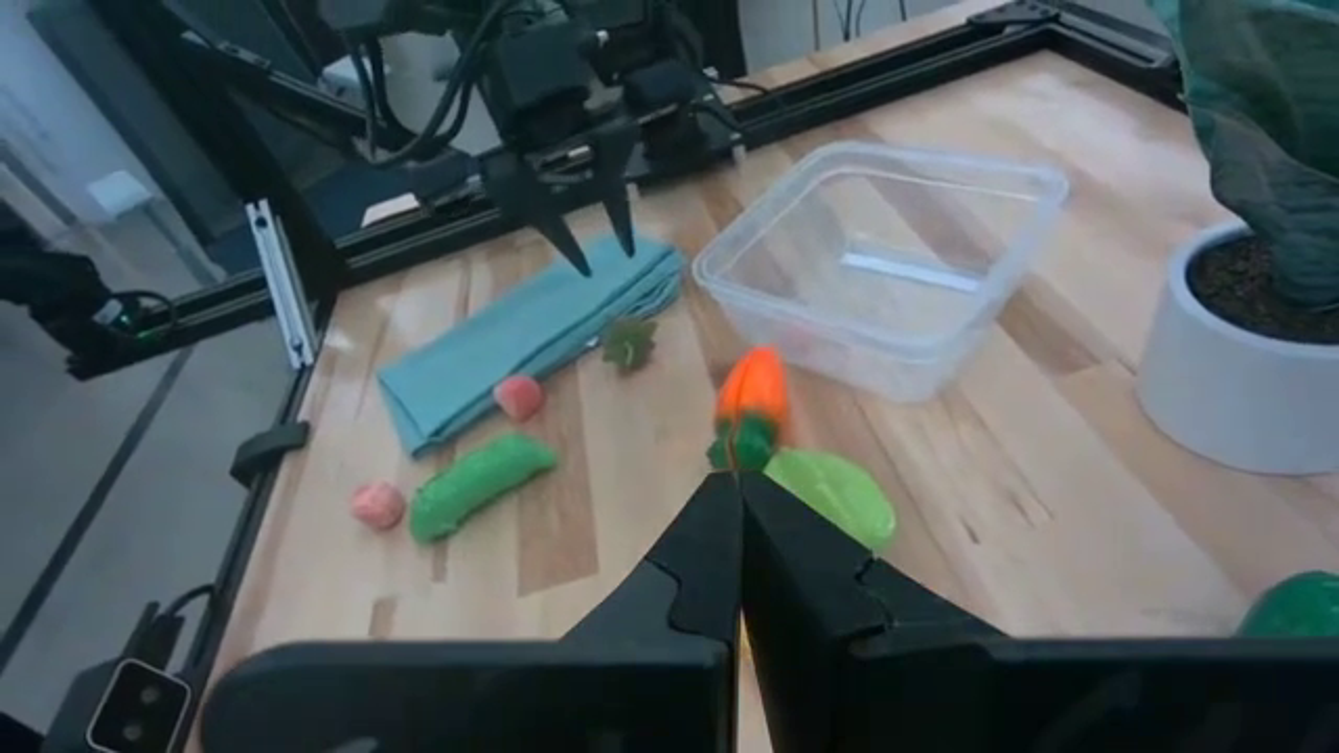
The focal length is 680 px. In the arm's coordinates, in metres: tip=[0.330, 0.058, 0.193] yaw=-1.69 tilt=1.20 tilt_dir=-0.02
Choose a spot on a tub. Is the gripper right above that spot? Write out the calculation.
Tub: pixel (888, 239)
Going straight down, the gripper lands: below the image
Gap right in the image ~ 0.096 m
Gap up in the image ~ 0.358 m
Image right, in the arm's axes = (cos(yaw), sin(yaw)) = (cos(-1.69), sin(-1.69)) = (-0.119, -0.993)
Image up, in the arm's axes = (-sin(yaw), cos(yaw)) = (0.993, -0.119)
Move = gap right * image right + gap up * image up = 0.096 * (-0.119, -0.993) + 0.358 * (0.993, -0.119) = (0.344, -0.138) m
Goal = tip + move = (0.330, 0.058) + (0.344, -0.138) = (0.674, -0.080) m
Distance to move = sqrt(0.344**2 + (-0.138)**2) = 0.371 m
Lined up (within 0.02 m)? 0.371 >= 0.02, so no
